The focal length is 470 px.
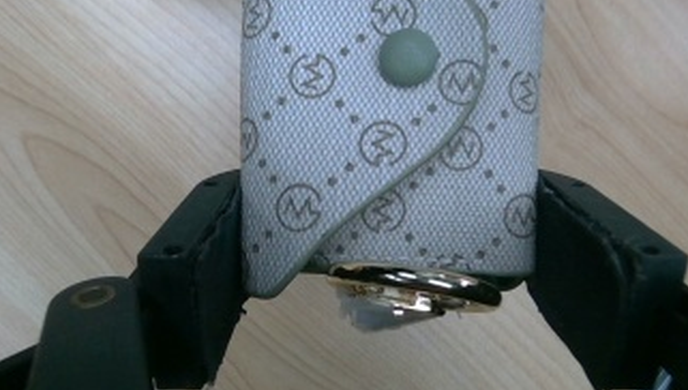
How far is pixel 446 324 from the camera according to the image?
205 mm

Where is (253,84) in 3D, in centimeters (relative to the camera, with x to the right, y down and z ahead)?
(-1.6, -2.0, 8.3)

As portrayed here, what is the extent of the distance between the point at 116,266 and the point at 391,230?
0.142 metres

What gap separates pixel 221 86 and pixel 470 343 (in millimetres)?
154

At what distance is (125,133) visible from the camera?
18.5cm

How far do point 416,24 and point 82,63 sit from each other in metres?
0.158

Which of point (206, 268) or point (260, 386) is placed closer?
point (206, 268)

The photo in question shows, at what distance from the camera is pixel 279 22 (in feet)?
0.262

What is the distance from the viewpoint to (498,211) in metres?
0.084

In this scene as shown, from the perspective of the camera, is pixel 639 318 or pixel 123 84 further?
pixel 123 84

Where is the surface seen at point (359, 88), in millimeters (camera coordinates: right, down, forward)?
(3, -18, 80)

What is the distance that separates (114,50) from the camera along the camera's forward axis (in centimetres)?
18.5

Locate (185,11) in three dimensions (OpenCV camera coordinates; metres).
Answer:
(-0.066, -0.076, 0.189)

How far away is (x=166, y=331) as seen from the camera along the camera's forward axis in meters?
0.069

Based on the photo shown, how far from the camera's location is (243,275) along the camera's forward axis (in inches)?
3.45

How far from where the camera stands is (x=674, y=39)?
0.744 ft

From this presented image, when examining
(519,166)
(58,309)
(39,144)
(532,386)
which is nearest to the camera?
(58,309)

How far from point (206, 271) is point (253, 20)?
0.145 ft

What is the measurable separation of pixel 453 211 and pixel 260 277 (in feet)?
0.121

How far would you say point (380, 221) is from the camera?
83 millimetres

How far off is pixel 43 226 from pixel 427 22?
0.170 metres

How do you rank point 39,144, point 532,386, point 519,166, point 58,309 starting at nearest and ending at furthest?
point 58,309 → point 519,166 → point 39,144 → point 532,386

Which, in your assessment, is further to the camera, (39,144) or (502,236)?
(39,144)
